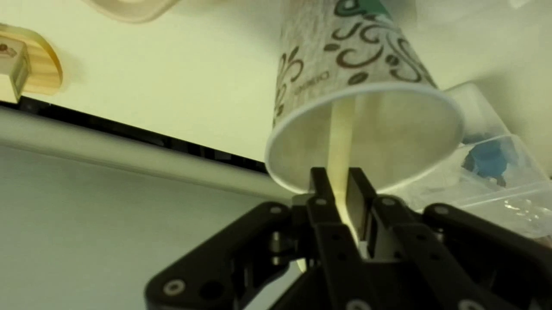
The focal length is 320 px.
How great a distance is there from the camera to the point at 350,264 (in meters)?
0.084

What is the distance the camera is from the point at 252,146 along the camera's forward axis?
1.165ft

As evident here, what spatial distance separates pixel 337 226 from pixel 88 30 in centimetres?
21.4

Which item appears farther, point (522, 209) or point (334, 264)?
point (522, 209)

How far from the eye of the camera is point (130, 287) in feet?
1.056

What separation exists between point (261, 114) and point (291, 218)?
0.633 ft

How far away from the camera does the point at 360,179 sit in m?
0.151

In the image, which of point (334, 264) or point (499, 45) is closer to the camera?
point (334, 264)

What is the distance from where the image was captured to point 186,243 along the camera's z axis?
14.87 inches

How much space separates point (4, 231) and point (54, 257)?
0.157 ft

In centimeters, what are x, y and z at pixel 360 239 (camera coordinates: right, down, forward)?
(3.7, 3.7, 14.2)

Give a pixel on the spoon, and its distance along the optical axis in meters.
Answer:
[341,137], 0.168 meters

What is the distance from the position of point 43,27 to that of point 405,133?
23.9 centimetres

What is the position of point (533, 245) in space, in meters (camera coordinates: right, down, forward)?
(0.081, 0.028, 0.101)

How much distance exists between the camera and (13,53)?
8.04 inches

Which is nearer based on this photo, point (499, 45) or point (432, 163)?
point (432, 163)

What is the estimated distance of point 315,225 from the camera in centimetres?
10.5

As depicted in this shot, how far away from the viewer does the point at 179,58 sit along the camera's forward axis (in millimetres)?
240
